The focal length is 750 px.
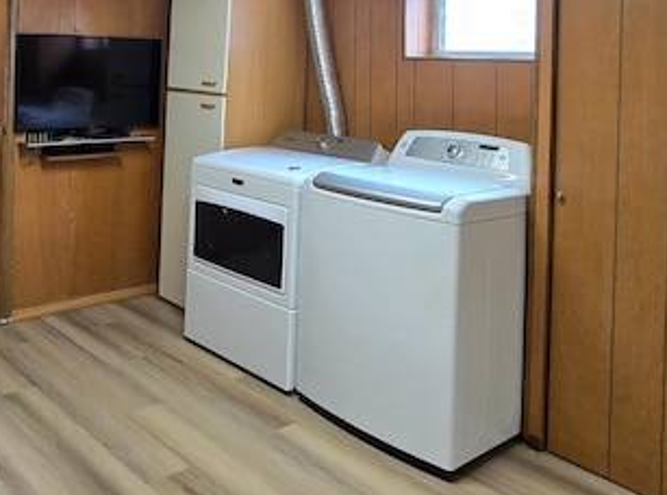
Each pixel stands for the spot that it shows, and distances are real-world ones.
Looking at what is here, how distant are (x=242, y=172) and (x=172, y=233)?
105 centimetres

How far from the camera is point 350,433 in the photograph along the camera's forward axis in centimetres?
306

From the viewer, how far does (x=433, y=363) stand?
8.96 feet

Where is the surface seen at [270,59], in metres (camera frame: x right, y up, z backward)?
(-0.35, 1.03, -4.06)

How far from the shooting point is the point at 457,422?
8.98ft

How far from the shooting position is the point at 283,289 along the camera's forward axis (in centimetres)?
328

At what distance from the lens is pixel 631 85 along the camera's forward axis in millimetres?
2705

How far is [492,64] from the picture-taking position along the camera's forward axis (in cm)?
338

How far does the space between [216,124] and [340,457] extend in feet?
6.23

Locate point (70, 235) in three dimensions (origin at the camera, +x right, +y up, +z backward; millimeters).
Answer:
(-1491, 64, -4078)

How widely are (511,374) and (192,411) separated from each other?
1.25 m

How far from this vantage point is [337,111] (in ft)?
12.8

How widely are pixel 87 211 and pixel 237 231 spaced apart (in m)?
1.16

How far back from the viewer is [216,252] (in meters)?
3.63

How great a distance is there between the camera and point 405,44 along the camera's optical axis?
12.1 ft

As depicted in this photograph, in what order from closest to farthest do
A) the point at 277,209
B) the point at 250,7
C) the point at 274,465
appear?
the point at 274,465, the point at 277,209, the point at 250,7

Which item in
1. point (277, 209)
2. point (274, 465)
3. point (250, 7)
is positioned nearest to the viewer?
point (274, 465)

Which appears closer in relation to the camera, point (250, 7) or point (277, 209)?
point (277, 209)

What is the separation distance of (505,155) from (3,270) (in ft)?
8.36

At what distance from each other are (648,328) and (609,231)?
1.13ft

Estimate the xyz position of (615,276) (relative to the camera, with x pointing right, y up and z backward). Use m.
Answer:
(0.94, -0.09, -2.81)

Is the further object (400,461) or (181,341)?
(181,341)

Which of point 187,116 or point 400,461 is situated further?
point 187,116
